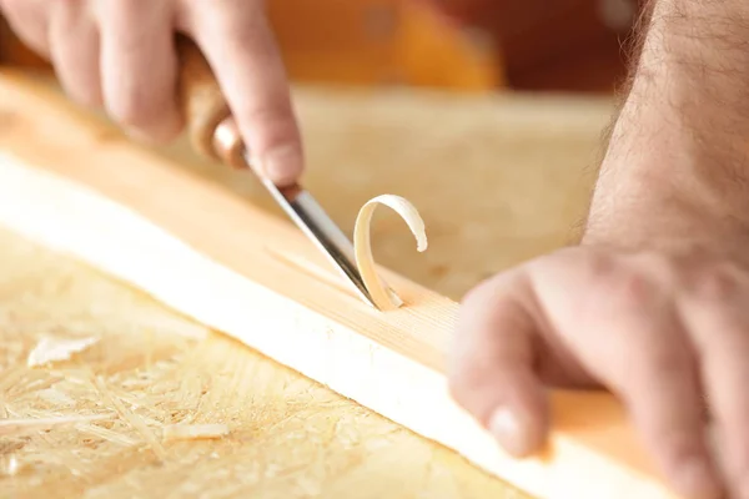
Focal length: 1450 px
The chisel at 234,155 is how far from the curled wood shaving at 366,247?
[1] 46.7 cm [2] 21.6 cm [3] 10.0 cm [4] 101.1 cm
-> 3
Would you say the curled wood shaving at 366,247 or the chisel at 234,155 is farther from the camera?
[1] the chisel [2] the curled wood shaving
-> 1
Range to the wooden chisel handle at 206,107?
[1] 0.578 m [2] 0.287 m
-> 1
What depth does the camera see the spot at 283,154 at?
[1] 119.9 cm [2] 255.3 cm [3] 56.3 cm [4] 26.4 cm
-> 3
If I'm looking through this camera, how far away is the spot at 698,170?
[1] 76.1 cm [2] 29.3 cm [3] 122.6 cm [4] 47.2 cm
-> 4
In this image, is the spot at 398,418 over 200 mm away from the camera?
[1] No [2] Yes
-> 2
